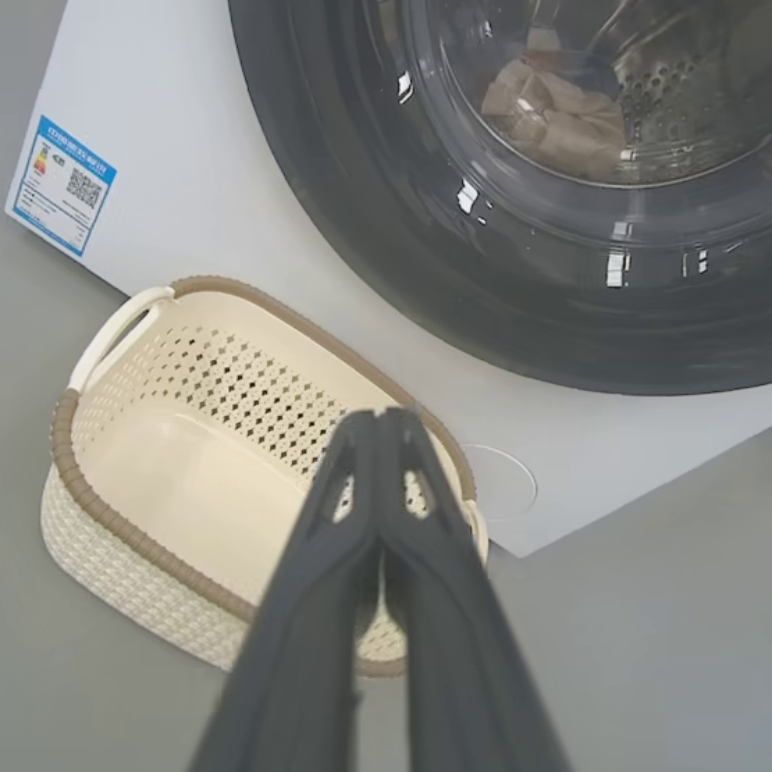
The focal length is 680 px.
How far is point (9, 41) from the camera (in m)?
0.70
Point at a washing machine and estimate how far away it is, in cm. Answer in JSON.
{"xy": [390, 74], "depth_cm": 41.5}
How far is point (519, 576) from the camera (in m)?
0.68
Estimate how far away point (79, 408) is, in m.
0.42
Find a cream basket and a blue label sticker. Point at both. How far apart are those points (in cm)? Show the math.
Cream basket: pixel (216, 387), depth ≈ 56.5 cm
Blue label sticker: pixel (68, 178), depth ≈ 52.9 cm
Difference across the image ≈ 19.8 cm
Depth difference = 56.5 − 52.9 = 3.6 cm
Distance = √(difference across the image² + depth difference²) = √(19.8² + 3.6²) = 20.1 cm
